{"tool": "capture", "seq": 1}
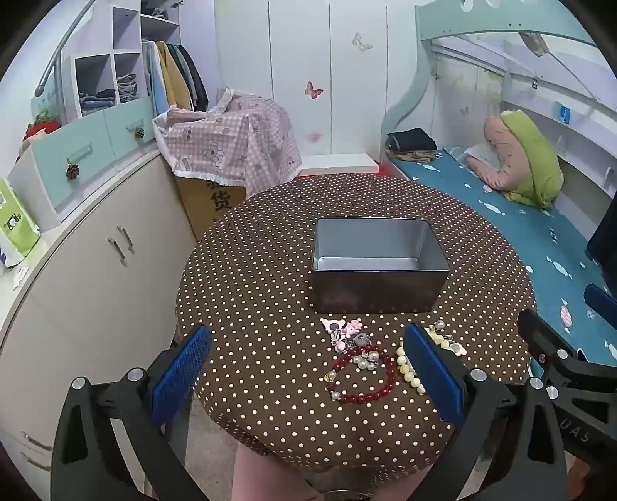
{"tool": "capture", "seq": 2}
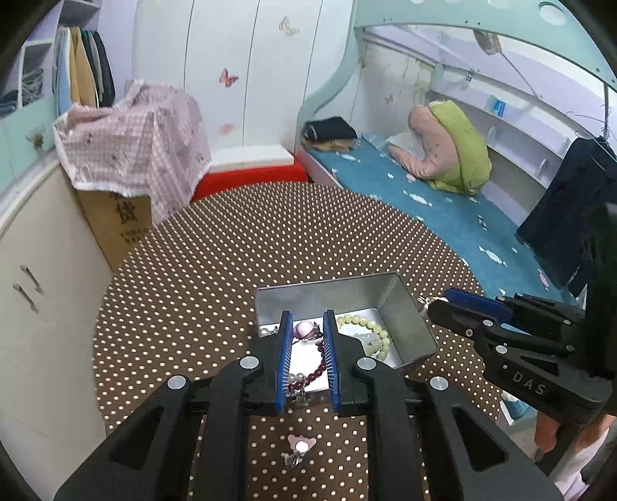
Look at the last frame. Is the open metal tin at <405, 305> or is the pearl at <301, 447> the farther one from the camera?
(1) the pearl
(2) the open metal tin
(2)
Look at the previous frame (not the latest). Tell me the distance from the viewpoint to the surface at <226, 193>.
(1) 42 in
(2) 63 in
(1)
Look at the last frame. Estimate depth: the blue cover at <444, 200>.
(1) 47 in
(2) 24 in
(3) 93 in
(1)
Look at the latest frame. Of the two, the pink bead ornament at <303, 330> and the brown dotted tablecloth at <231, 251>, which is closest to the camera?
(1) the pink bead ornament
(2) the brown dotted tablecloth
(1)
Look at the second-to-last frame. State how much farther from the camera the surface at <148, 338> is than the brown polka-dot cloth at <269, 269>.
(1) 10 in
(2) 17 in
(2)
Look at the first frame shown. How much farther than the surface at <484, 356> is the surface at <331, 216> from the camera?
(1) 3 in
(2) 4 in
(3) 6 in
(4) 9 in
(4)
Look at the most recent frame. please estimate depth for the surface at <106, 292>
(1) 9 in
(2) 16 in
(1)
